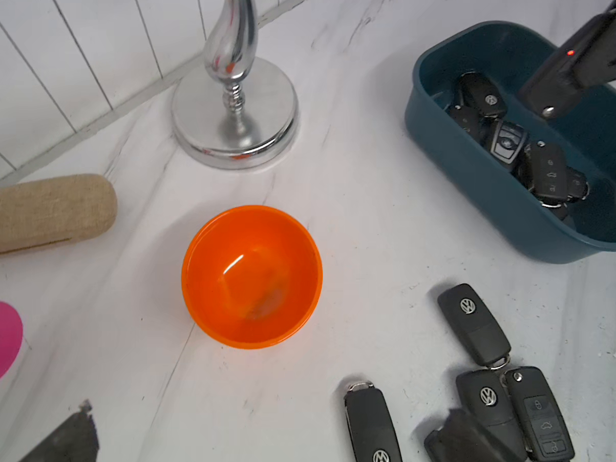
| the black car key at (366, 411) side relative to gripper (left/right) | right |
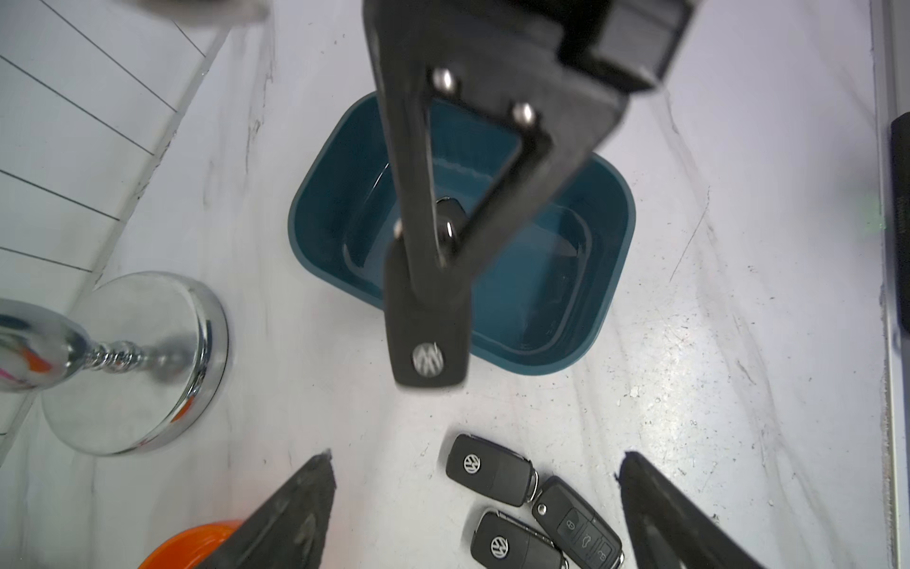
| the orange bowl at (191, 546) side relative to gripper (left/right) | left |
